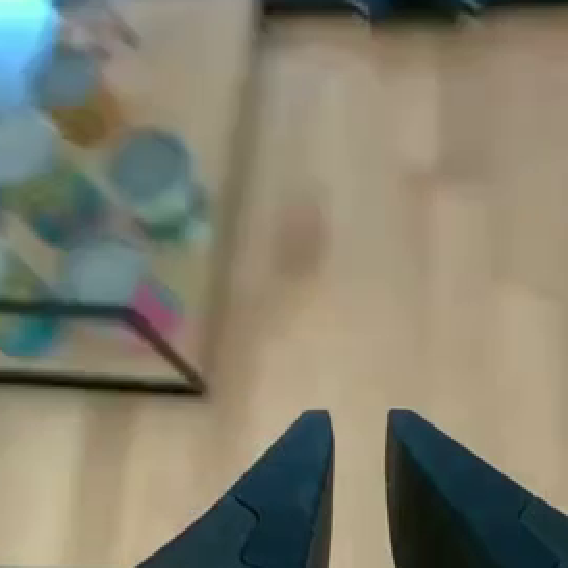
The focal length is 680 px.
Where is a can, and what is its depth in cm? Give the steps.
Pixel: (50, 196)
Edge pixels: (0, 206), (65, 158)
Apparent size = √((65 − 0)² + (206 − 158)²) = 81 px
Actual size ≈ 6.3 cm
Depth = focal length × actual size ÷ apparent size = 680 × 6.3 ÷ 81 = 52.9 cm
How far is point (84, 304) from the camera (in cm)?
39.7
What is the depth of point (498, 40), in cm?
65.6
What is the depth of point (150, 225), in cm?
51.3
